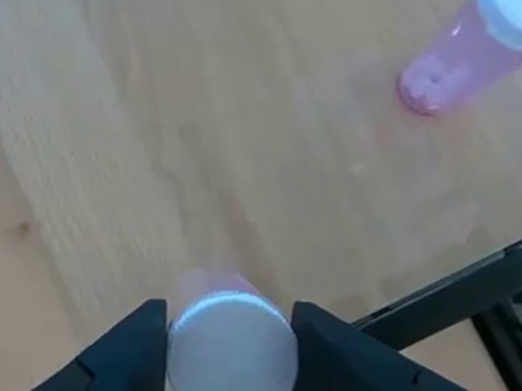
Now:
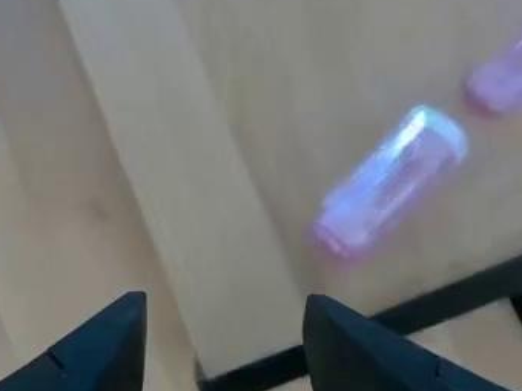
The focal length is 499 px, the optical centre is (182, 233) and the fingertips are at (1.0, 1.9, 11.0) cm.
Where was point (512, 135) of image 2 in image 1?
[448, 136]
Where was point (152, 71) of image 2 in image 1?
[51, 73]
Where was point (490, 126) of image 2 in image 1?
[426, 125]
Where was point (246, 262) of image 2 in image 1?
[165, 285]
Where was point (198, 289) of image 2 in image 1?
[106, 312]
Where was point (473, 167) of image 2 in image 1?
[409, 172]
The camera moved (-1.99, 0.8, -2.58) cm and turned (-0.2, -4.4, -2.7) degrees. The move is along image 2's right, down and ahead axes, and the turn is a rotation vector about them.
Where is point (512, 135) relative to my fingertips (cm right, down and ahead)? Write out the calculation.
Same point in image 1: (448, 136)
Lens distortion: small
Without the rotation = (448, 136) rotated by (0.2, 4.4, 2.7) degrees = (504, 144)
Parallax in y = 144 - 135 = 9 px, too small to triangulate
Estimated depth ≈ 20.6 cm
Right of the camera ≈ 13.8 cm
Down from the camera ≈ -4.1 cm
Offset = (right, down, depth) - fingertips = (13.8, -4.1, 20.6) - (1.0, 1.9, 11.0) = (12.8, -6.0, 9.6) cm
Between the fingers? no
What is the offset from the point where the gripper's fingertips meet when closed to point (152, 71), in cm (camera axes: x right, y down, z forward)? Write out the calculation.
Same point in image 1: (51, 73)
Lens distortion: small
Without the rotation = (51, 73) rotated by (0.2, 4.4, 2.7) degrees = (99, 69)
Parallax in x = 99 - 152 = -53 px
Pixels from centre = 99 - 182 = -83 px
Depth = (focal length · move right - pixels from centre · move ahead) / parallax = (499 · (-1.99) - (-83) · (-2.58)) / (-53) = (-993.01 - 214.14) / (-53) = -1207.15 / (-53) = 22.8 cm
Right of the camera = (x - centre x) · depth / focal length = (152 - 182) · 22.8 / 499 = -1.4 cm
Down from the camera = (y - centre y) · depth / focal length = (71 - 233) · 22.8 / 499 = -7.4 cm
Offset = (right, down, depth) - fingertips = (-1.4, -7.4, 22.8) - (1.0, 1.9, 11.0) = (-2.4, -9.3, 11.8) cm
Between the fingers? no
